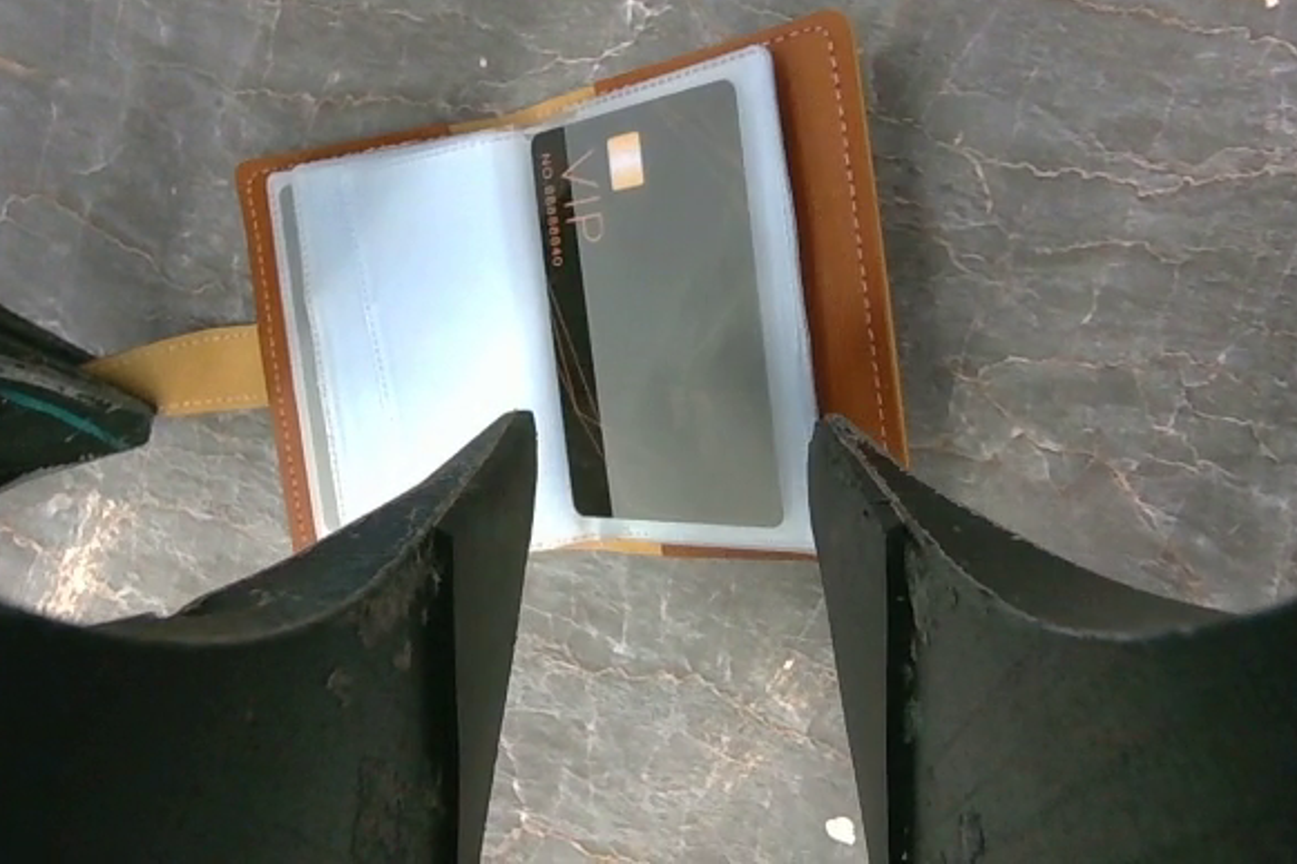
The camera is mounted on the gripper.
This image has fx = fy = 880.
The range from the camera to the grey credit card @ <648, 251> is 17 cm.
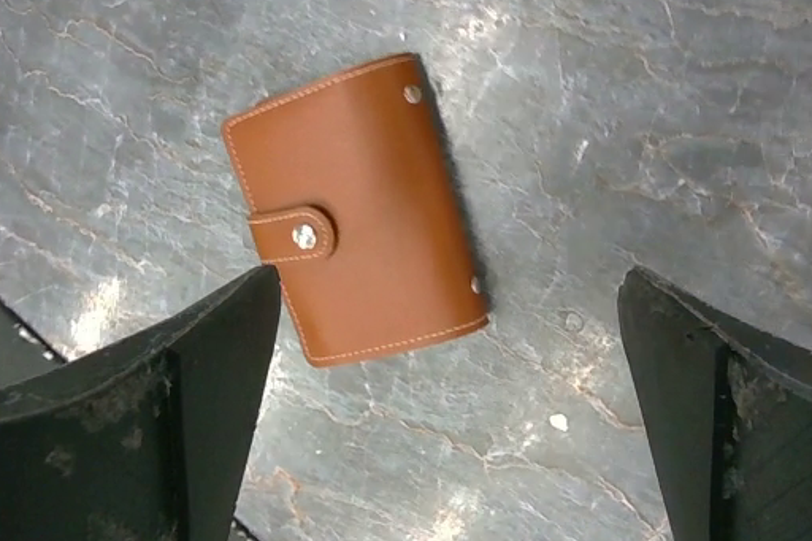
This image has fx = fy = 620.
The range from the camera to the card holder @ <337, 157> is 23 cm.
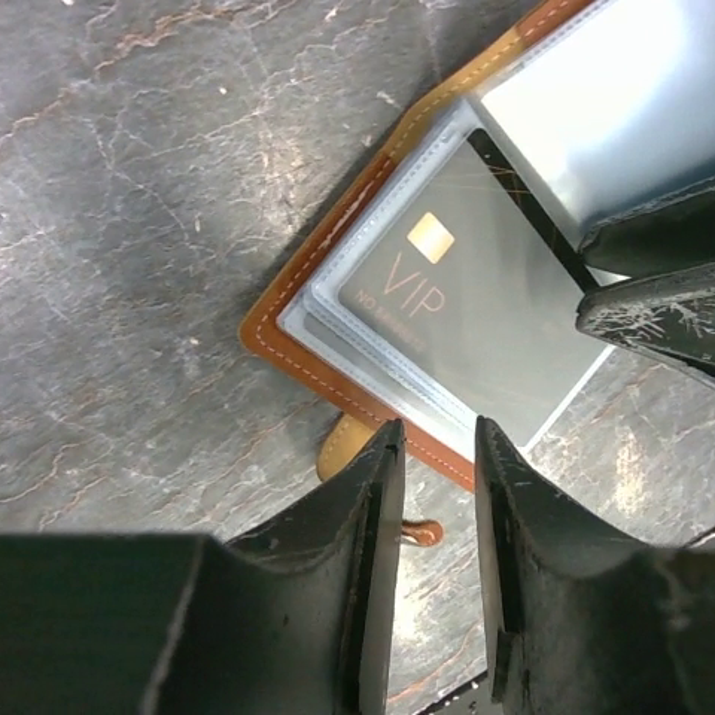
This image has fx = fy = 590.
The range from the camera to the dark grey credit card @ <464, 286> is 15 cm.
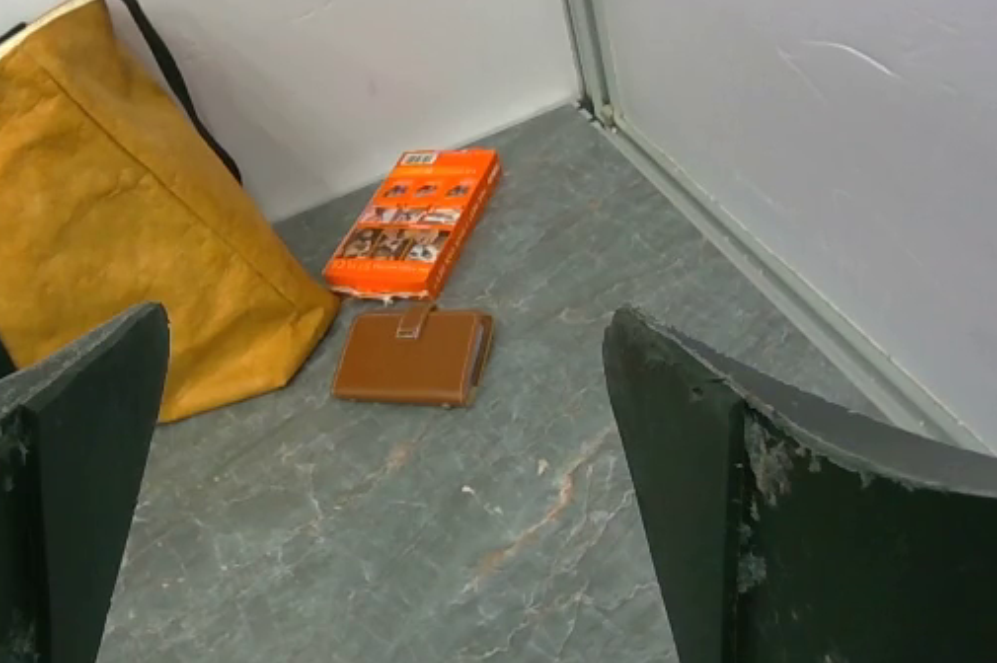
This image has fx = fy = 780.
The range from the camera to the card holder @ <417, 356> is 55 cm.
